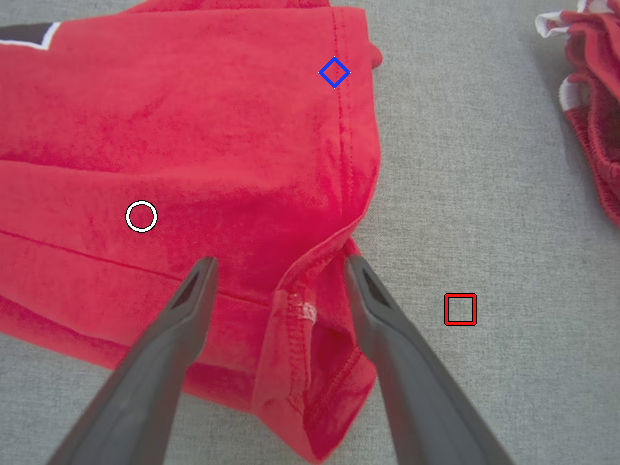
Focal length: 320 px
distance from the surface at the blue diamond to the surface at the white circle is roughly twelve centimetres
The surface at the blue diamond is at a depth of seventeen centimetres.
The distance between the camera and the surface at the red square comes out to fifteen centimetres.
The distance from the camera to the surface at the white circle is fourteen centimetres.
